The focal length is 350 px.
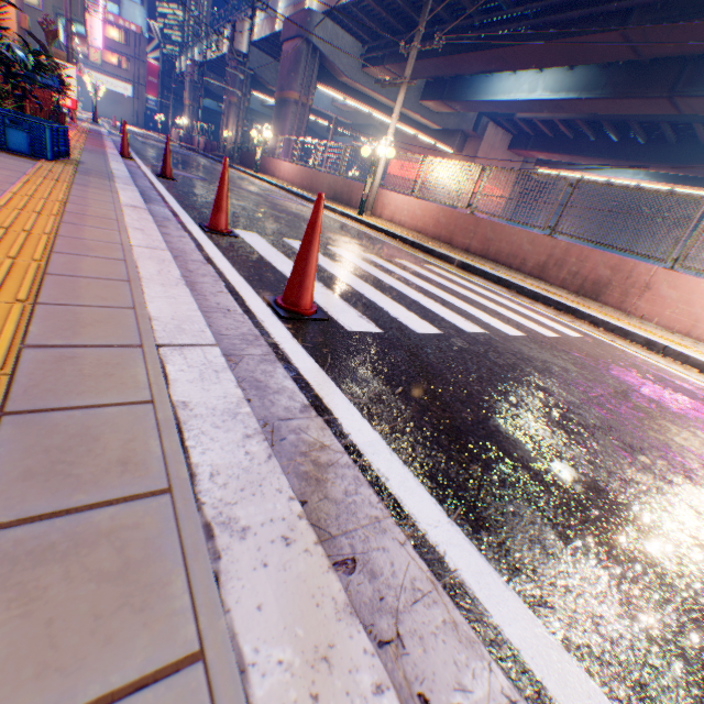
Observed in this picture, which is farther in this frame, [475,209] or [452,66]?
[452,66]

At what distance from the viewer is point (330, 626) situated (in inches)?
25.5

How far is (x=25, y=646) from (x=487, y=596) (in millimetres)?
1049

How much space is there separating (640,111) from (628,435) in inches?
890

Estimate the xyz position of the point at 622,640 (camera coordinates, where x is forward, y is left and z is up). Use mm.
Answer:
(1020, -782, -836)

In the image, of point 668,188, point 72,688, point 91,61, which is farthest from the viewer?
point 91,61

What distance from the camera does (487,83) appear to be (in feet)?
71.8

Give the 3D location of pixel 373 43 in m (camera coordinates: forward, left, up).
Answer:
(21.83, -1.33, 19.13)

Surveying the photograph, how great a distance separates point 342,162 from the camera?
1502 cm

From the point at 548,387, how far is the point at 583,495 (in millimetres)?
1284

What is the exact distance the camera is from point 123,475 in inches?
31.7

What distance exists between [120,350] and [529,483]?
174 cm

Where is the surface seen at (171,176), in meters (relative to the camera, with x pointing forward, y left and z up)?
(7.77, 4.00, 3.87)

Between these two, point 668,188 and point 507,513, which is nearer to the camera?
point 507,513

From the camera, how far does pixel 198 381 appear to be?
120 cm

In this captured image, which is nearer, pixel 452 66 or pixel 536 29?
pixel 536 29

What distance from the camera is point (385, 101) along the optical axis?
25.7m

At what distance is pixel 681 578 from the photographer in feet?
4.30

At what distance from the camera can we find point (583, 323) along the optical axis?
19.4 feet

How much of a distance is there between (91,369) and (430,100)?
31.3 m

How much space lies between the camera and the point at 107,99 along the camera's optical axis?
5203 centimetres

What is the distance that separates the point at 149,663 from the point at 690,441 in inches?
135

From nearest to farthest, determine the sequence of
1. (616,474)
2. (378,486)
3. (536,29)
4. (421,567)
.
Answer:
(421,567) → (378,486) → (616,474) → (536,29)
